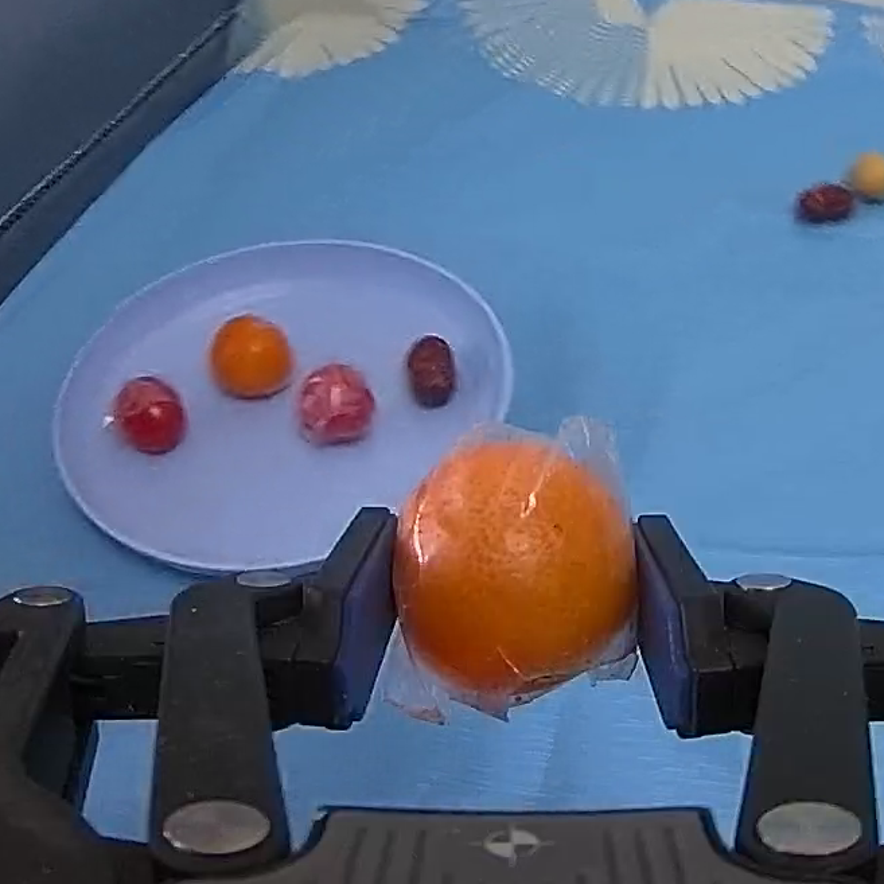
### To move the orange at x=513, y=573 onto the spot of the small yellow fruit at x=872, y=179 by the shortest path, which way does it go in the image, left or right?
right

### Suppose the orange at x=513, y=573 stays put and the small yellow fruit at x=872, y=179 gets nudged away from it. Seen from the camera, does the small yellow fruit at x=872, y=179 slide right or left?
right

